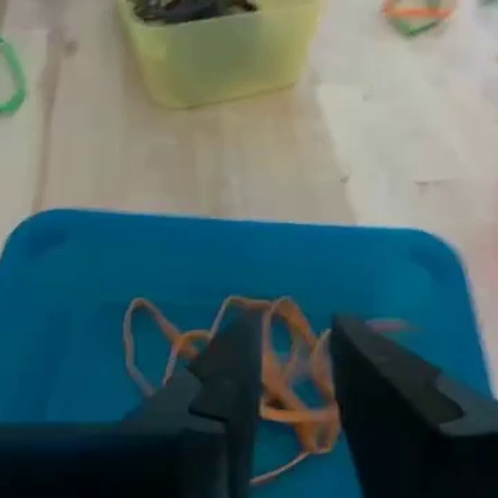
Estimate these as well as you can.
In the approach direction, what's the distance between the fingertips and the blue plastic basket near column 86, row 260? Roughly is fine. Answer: around 4 inches
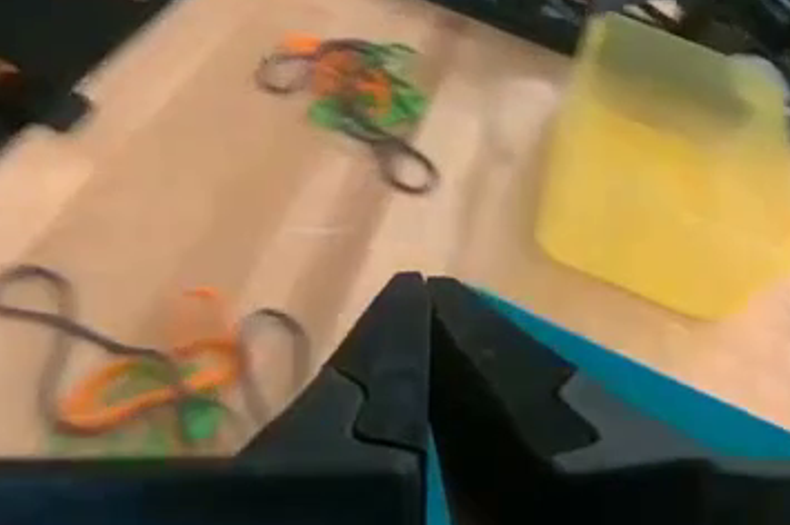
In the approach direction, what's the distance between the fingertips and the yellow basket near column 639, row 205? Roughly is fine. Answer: around 9 inches
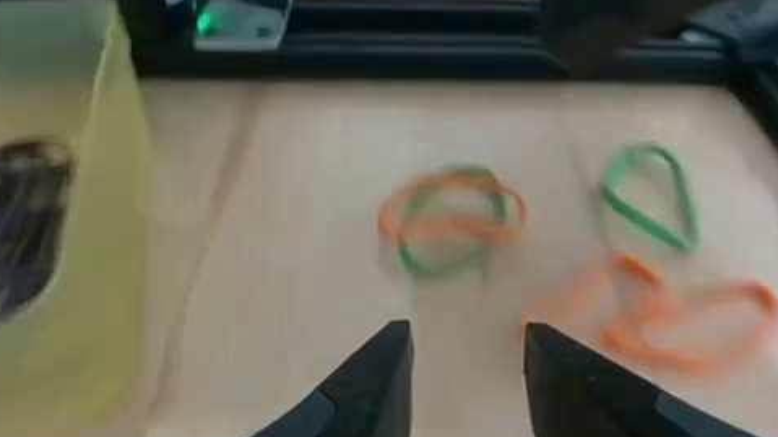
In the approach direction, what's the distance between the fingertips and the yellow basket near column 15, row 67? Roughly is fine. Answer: around 7 inches
